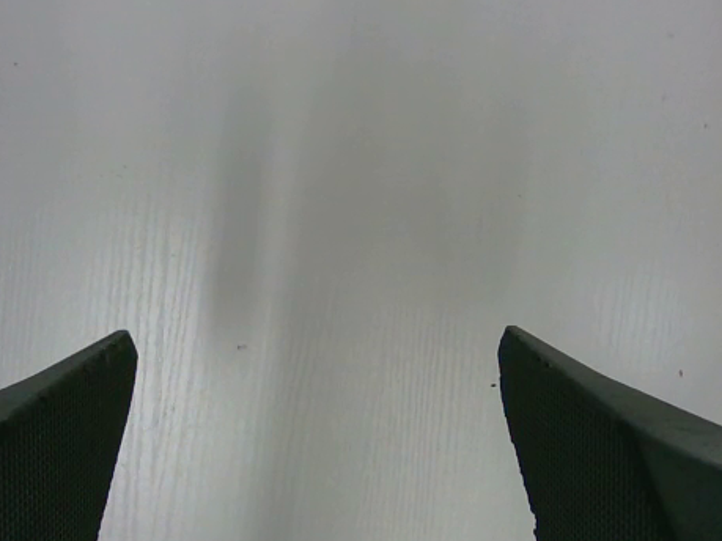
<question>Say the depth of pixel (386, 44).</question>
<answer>31.7 cm</answer>
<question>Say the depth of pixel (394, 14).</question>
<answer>31.7 cm</answer>
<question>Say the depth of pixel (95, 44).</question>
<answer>29.1 cm</answer>
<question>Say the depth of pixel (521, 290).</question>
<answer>33.4 cm</answer>
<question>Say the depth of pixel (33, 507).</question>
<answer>9.4 cm</answer>
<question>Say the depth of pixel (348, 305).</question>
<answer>31.7 cm</answer>
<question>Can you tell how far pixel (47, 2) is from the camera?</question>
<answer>28.7 cm</answer>
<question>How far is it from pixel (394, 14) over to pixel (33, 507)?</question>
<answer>28.8 cm</answer>
